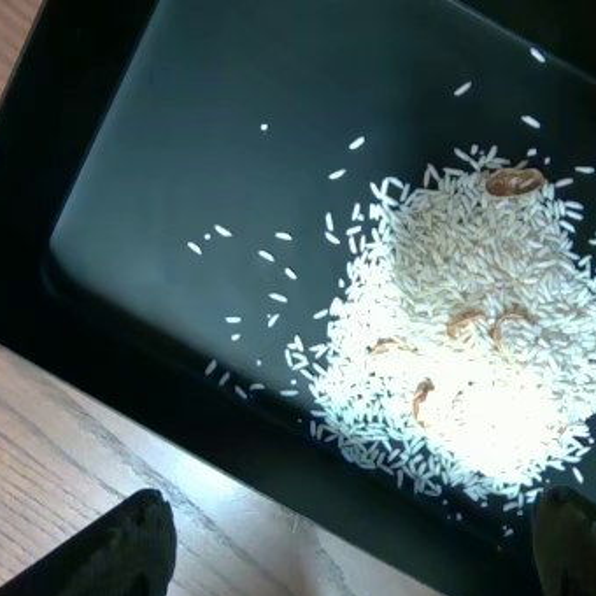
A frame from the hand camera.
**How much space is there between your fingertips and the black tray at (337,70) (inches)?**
6 inches.

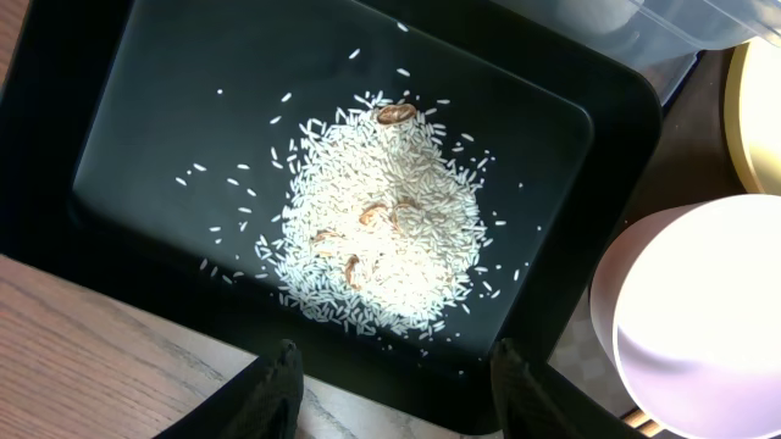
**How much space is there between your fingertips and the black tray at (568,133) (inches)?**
7 inches.

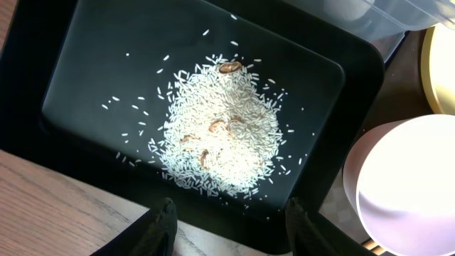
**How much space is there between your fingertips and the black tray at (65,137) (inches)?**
8 inches.

